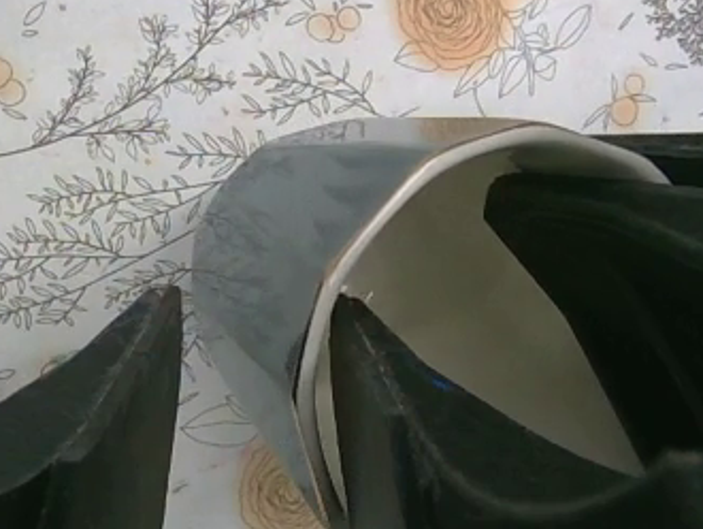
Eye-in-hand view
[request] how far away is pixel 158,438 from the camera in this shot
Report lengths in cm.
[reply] Approx. 11.1 cm
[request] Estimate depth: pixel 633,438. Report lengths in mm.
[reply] Approx. 155 mm
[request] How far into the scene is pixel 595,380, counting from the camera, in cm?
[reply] Approx. 17.0 cm
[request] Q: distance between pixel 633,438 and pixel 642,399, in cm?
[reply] Approx. 0.9 cm
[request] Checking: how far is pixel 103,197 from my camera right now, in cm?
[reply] Approx. 25.3 cm
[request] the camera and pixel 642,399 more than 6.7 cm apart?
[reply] Yes
